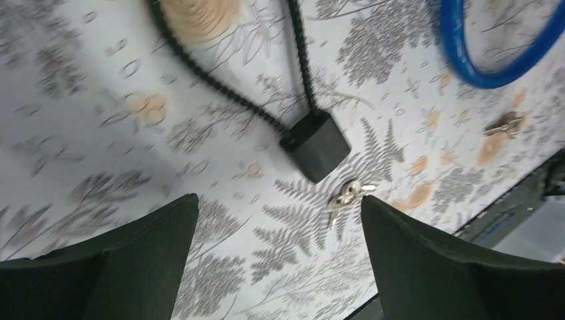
What's the z-distance of the point @ 315,145 from the camera in centimeters? 15.7
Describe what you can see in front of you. A pale surface patterned with leaves and small dark marks lies under two dark gripper fingers. On it are a small black block with dark cords running up from it and a small metal object nearby. A blue curved tube or cable is at the upper right, and another small metallic item is near the right edge.
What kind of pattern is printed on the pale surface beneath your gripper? Leafy, fern-like sprigs with tan spots
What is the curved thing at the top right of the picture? A blue tube or cable
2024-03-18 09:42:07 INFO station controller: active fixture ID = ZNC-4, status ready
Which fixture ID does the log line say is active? ZNC-4
